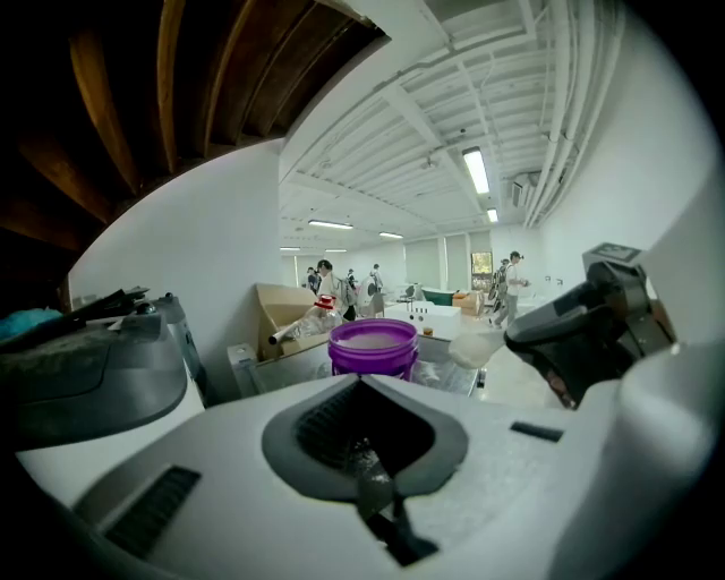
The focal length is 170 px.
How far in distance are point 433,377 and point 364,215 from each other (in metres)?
4.19

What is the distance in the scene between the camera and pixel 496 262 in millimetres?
4261

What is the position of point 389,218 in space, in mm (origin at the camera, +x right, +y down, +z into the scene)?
(781, -1902, 4274)

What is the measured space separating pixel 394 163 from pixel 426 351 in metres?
2.41

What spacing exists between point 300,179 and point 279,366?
2415 millimetres

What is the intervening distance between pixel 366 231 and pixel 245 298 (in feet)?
14.38

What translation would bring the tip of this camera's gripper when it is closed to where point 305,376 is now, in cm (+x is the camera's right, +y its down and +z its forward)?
(-15.8, 18.7, 32.1)

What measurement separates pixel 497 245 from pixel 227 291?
6.11m

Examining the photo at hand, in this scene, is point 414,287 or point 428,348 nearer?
point 428,348

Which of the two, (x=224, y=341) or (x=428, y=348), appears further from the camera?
(x=224, y=341)

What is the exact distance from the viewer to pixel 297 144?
122.3 centimetres

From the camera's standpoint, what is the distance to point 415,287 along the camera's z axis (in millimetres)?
5557

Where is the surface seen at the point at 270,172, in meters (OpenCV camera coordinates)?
(-0.818, -1.077, 1.280)

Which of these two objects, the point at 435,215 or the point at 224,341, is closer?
the point at 224,341

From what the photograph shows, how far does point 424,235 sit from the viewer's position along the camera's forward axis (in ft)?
17.07

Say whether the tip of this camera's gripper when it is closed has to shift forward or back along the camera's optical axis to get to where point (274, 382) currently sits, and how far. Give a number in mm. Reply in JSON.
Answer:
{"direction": "forward", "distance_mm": 287}

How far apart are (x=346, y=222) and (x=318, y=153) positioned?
2666 mm

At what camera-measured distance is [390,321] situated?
376 millimetres

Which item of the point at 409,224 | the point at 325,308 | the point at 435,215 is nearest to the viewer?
the point at 325,308

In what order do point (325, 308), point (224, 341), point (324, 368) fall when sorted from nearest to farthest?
point (324, 368) → point (325, 308) → point (224, 341)

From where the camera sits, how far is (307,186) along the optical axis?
6.988ft

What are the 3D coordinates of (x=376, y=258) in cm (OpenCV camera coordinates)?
(57.6, -105.0, 566.6)

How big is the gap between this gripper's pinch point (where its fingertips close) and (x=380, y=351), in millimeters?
129

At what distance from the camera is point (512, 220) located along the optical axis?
3.69 meters

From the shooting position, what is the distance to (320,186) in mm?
2275

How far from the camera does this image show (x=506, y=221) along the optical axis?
151.11 inches

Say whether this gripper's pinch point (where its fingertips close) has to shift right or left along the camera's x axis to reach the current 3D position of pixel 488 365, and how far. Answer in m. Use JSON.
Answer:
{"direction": "right", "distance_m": 1.794}
